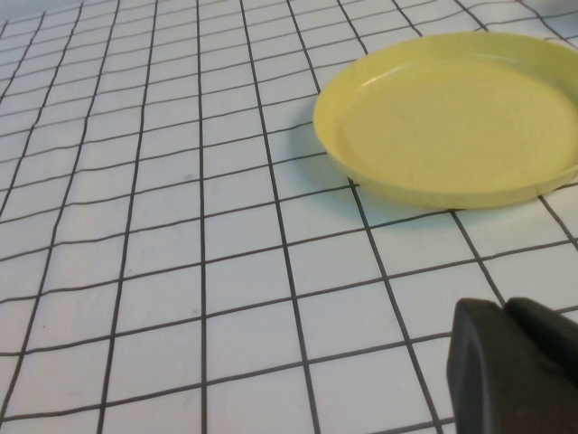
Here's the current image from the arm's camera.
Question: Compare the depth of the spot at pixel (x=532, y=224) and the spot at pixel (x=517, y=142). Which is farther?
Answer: spot at pixel (x=517, y=142)

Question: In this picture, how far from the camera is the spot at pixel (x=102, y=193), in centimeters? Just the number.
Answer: 36.9

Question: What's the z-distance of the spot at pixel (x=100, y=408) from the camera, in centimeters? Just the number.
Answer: 24.8

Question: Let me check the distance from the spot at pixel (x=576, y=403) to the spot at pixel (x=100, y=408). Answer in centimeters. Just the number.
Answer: 22.2

